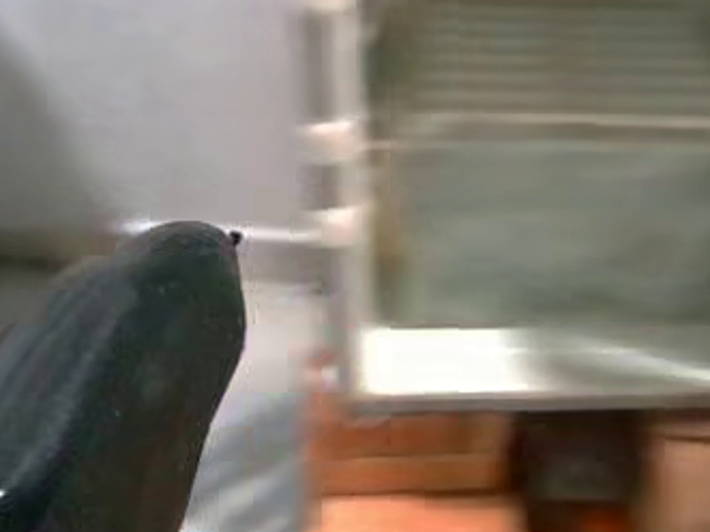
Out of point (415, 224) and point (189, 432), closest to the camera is point (189, 432).
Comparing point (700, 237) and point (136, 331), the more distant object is point (700, 237).
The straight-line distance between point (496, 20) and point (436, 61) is 109 mm.
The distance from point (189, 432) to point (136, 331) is 20 mm.
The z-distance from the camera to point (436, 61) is 848 mm.
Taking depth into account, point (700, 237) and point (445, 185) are 259 mm apart.
